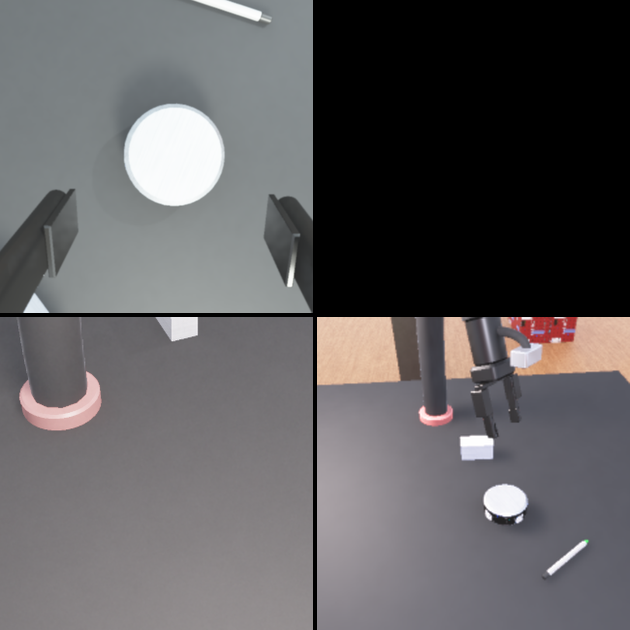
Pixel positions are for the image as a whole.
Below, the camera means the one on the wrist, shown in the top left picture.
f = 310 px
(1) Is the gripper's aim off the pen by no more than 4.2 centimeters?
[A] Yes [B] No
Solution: [B] No
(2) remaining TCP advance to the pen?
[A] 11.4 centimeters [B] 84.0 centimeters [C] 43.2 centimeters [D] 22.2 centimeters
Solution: [D] 22.2 centimeters
